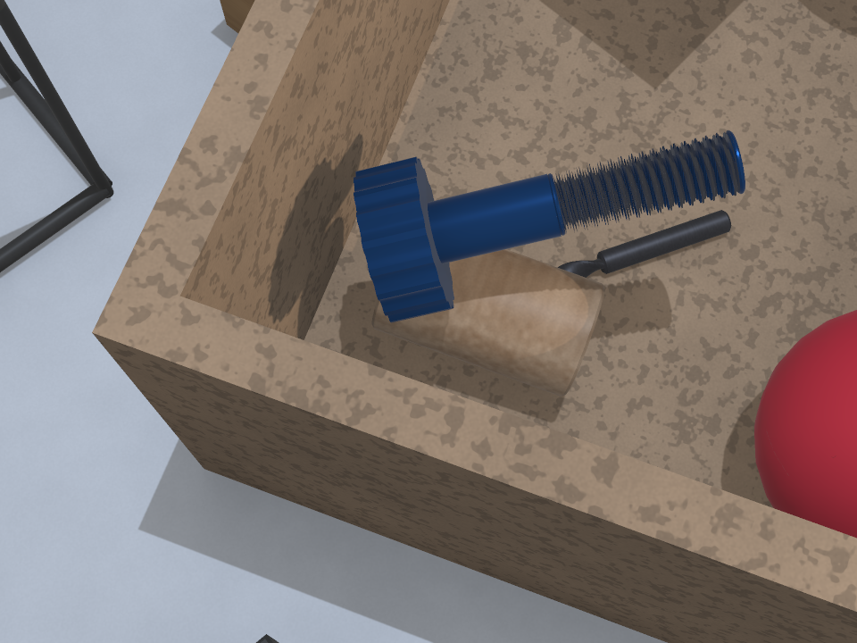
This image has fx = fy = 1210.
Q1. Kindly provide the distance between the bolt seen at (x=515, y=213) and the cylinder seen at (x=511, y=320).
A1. 39 mm.

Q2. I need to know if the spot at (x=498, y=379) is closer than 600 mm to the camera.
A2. Yep.

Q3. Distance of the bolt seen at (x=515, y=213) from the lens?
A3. 287 mm.

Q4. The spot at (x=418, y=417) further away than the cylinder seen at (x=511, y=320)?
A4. Nope.

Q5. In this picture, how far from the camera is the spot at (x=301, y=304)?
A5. 334 mm.

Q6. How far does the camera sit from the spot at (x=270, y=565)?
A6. 334 mm.

